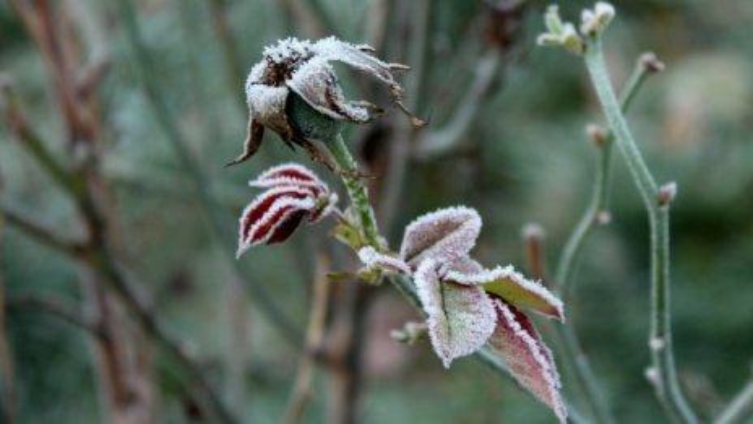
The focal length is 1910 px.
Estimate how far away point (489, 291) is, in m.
0.336
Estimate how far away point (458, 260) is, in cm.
33.9
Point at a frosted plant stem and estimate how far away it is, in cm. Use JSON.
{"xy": [372, 237], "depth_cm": 34.2}
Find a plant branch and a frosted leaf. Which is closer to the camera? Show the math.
Plant branch: pixel (598, 192), depth ≈ 43.4 cm
Frosted leaf: pixel (528, 356), depth ≈ 32.4 cm
Depths: 32.4 < 43.4
Answer: frosted leaf
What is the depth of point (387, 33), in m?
0.599
